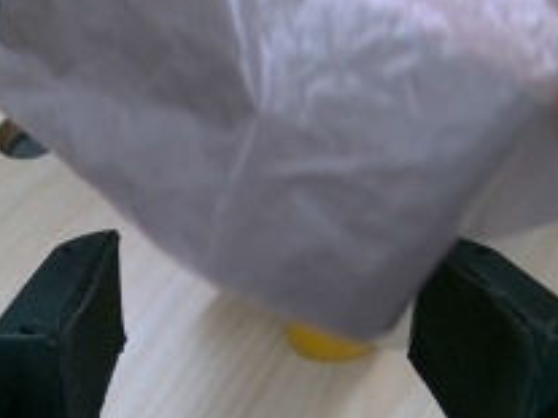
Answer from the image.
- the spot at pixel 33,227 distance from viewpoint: 0.328m
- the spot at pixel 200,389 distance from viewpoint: 0.274m
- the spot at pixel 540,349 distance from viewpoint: 0.076m
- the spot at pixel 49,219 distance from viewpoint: 0.332m
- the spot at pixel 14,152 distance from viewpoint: 0.366m
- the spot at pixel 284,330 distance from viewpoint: 0.295m
